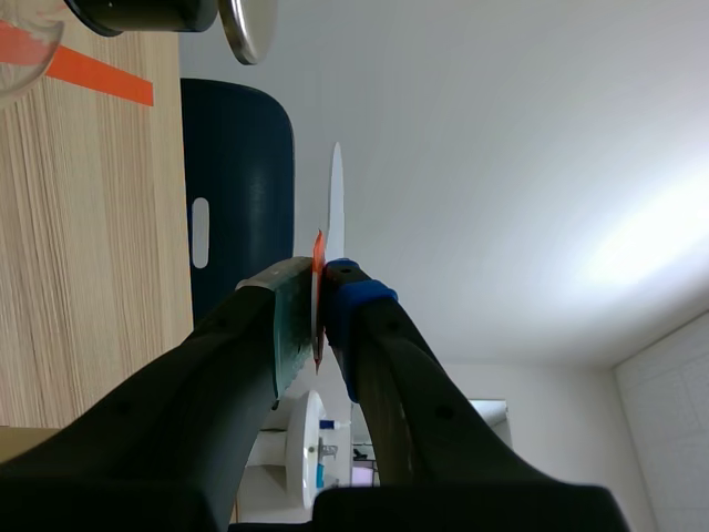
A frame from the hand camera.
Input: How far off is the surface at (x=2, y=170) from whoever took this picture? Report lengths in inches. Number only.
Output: 9.1
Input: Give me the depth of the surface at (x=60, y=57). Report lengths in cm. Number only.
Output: 27.7
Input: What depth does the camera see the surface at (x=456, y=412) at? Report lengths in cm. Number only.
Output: 6.6
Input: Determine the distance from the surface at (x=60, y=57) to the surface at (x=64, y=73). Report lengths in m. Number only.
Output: 0.010
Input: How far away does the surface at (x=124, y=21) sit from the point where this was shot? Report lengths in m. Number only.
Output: 0.101
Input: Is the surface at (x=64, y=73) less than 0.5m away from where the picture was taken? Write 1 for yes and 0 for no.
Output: 1
